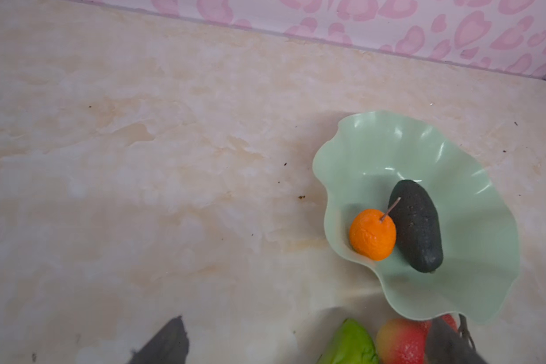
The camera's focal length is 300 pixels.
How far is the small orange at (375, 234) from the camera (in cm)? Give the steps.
True size ≈ 4.6 cm
Edges: (352, 224), (394, 243)
Size in the image = √((394 - 352)² + (243 - 224)²) = 46 px
Distance = focal length · true size / size in the image = 300 · 4.6 / 46 = 30.0 cm
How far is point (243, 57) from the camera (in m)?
0.452
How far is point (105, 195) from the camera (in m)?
0.288
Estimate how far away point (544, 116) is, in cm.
59.5
